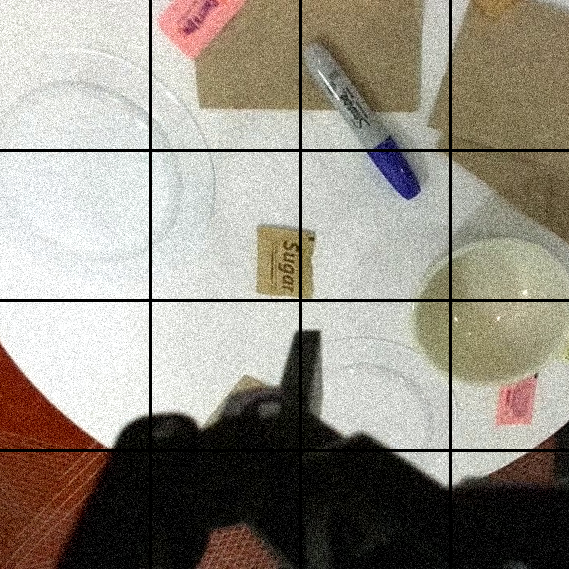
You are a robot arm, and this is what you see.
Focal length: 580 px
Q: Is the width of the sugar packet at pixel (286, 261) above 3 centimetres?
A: Yes.
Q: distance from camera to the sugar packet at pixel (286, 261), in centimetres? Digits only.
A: 49.3
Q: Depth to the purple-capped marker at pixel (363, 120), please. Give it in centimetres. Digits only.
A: 43.3
